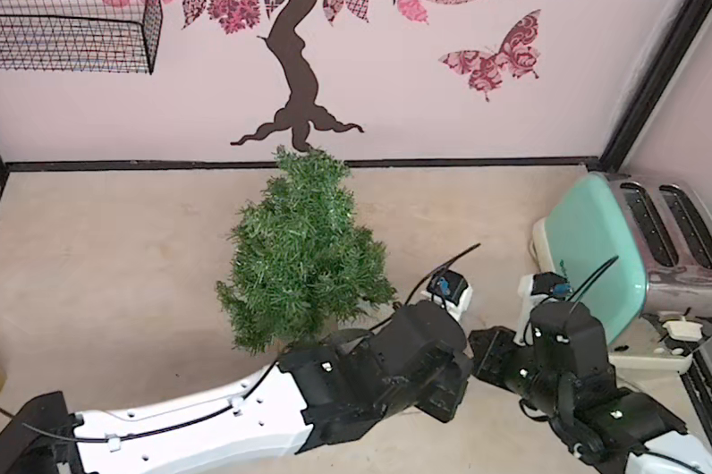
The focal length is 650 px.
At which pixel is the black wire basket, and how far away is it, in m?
(116, 22), 0.839 m
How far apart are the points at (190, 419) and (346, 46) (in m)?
0.796
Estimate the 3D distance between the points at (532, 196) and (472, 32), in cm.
32.2
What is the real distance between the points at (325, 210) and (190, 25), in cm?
56.9
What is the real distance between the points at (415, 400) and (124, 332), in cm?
54.3
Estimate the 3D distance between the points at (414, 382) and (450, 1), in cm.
70.8
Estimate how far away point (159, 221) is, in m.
1.168
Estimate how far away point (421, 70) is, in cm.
114.5
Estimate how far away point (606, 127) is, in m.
1.253
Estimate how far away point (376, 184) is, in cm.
122.6
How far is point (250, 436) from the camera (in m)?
0.500
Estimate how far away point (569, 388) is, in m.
0.624
